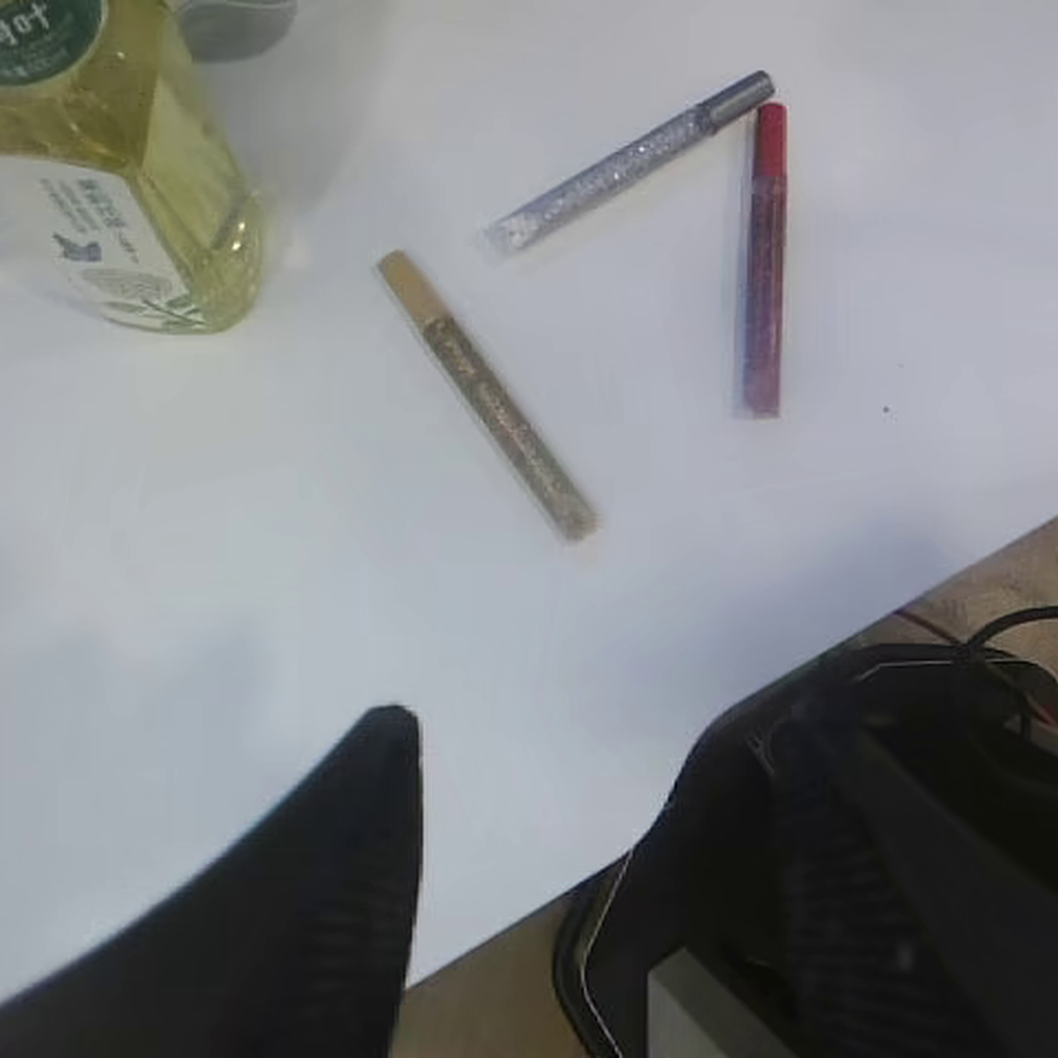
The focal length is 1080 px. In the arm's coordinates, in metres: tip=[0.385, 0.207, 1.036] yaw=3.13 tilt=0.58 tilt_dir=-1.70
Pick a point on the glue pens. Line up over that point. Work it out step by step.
Glue pens: at (486, 397)
Where the gripper would land: (530, 735)
Error right in the picture ≈ -0.018 m
Error up in the picture ≈ 0.123 m
Picture right, in the arm's axes = (cos(yaw), sin(yaw)) = (cos(3.13), sin(3.13)) = (-1.000, 0.012)
Picture up, in the arm's axes = (-sin(yaw), cos(yaw)) = (-0.012, -1.000)
Move = error right * picture right + error up * picture up = -0.018 * (-1.000, 0.012) + 0.123 * (-0.012, -1.000) = (0.017, -0.123) m
Target = tip + move = (0.385, 0.207) + (0.017, -0.123) = (0.402, 0.084) m
Length of the move = sqrt(0.017^2 + (-0.123)^2) = 0.124 m
Already lined up (within 0.02 m)? 0.124 >= 0.02, so no
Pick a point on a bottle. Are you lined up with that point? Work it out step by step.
Bottle: at (93, 155)
Where the gripper would land: (530, 735)
Error right in the picture ≈ -0.121 m
Error up in the picture ≈ 0.150 m
Picture right, in the arm's axes = (cos(yaw), sin(yaw)) = (cos(3.13), sin(3.13)) = (-1.000, 0.012)
Picture up, in the arm's axes = (-sin(yaw), cos(yaw)) = (-0.012, -1.000)
Move = error right * picture right + error up * picture up = -0.121 * (-1.000, 0.012) + 0.150 * (-0.012, -1.000) = (0.119, -0.151) m
Target = tip + move = (0.385, 0.207) + (0.119, -0.151) = (0.504, 0.056) m
Length of the move = sqrt(0.119^2 + (-0.151)^2) = 0.192 m
Lined up (within 0.02 m)? 0.192 >= 0.02, so no
